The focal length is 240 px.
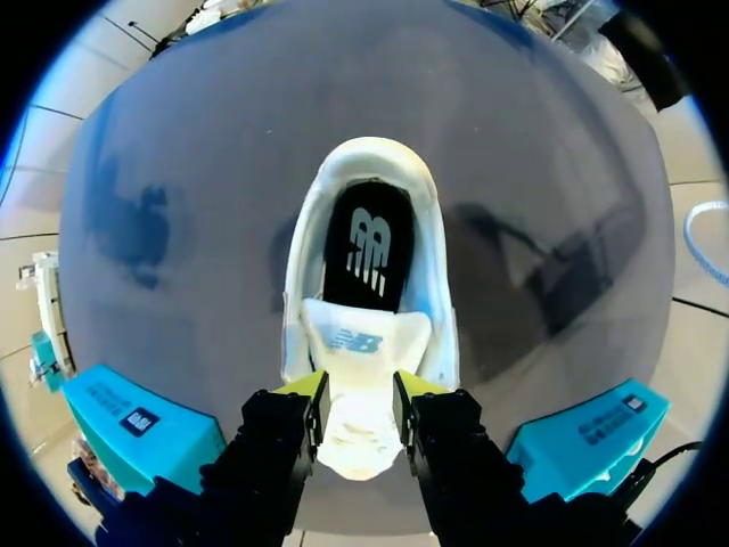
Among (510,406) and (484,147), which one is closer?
(484,147)

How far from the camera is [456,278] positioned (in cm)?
20.8

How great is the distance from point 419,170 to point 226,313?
222mm

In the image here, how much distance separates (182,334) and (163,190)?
0.178m

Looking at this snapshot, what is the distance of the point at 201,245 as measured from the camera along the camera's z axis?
0.695ft

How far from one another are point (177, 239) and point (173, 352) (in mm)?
144

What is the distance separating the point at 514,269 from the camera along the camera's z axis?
0.205 meters

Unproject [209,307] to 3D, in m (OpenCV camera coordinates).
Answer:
(-0.164, 0.030, 0.219)

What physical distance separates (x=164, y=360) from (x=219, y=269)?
0.574 ft

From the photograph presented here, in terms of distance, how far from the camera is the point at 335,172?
4.22 inches

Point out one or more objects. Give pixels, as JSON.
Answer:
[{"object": "white tongue", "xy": [362, 348]}]

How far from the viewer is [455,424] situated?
69 millimetres

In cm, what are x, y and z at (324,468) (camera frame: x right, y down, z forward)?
(-5.1, 25.0, 24.2)

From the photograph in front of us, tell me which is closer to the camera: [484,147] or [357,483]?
[484,147]

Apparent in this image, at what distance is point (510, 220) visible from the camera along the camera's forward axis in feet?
0.654

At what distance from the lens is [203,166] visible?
0.201 metres

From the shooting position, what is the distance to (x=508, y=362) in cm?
21.6

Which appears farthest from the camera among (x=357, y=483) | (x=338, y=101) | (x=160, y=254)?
(x=357, y=483)
